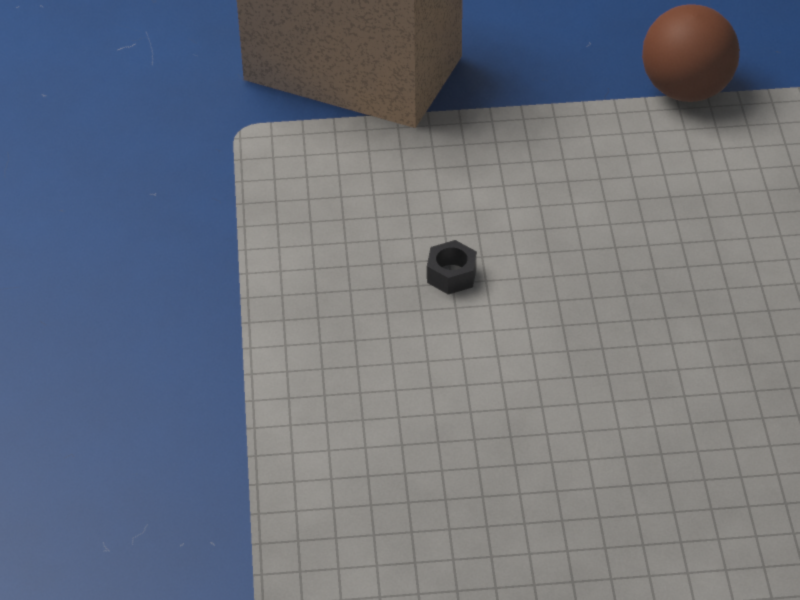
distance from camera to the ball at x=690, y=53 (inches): 35.9
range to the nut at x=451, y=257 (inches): 34.2
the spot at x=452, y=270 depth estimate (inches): 33.7
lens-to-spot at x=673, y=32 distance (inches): 36.0
